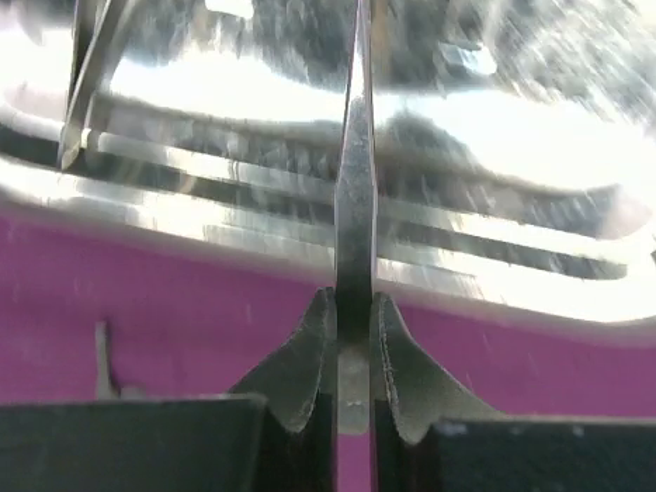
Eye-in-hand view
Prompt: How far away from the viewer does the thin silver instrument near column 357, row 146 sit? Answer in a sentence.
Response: I'd estimate 125 mm.

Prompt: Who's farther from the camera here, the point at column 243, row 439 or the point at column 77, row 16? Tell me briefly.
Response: The point at column 77, row 16.

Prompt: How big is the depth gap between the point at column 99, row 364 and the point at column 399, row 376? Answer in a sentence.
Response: The gap is 127 mm.

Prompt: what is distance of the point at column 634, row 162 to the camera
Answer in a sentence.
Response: It's about 146 mm away.

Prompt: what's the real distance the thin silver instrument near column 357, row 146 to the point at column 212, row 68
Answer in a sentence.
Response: My estimate is 52 mm.

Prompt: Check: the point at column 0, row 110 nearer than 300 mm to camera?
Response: Yes

